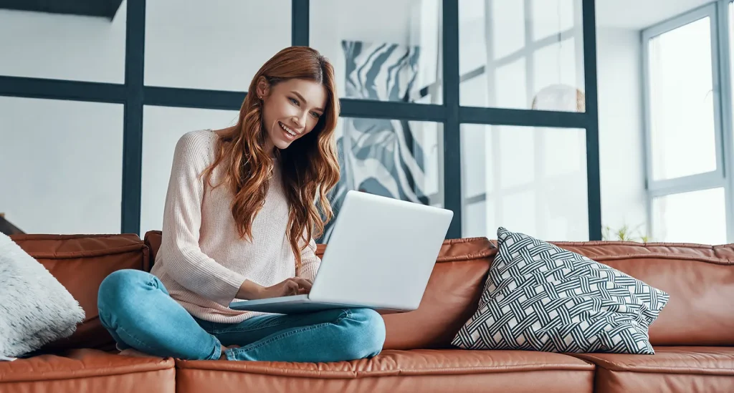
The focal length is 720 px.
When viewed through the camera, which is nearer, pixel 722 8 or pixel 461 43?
pixel 461 43

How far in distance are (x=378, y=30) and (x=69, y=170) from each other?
144 cm

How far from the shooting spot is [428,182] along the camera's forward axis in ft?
10.5

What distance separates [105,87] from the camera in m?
2.85

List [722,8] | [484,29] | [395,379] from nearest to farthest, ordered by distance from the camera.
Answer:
[395,379] → [484,29] → [722,8]

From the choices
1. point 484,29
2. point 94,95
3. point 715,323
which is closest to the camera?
point 715,323

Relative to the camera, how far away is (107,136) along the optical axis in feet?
9.32

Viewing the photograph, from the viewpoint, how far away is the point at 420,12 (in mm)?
3293

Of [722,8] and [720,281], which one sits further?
[722,8]

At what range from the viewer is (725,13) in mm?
5340

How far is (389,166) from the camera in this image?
125 inches

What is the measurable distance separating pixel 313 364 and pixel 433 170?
1759 mm

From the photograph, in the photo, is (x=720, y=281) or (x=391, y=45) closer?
(x=720, y=281)

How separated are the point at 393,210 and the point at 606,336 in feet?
2.63

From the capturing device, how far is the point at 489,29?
3.37 m

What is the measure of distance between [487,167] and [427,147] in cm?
30

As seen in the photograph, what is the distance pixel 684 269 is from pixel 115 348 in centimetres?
175

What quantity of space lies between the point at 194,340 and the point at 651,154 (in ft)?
17.8

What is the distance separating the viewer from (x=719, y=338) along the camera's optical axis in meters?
2.22

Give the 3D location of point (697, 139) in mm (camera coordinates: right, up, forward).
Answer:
(2614, 448, 5684)

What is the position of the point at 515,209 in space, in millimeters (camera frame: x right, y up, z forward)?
(681, -59, 3285)

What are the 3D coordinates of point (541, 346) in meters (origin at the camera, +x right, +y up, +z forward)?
(0.48, -0.41, 1.96)

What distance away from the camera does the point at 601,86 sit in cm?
621
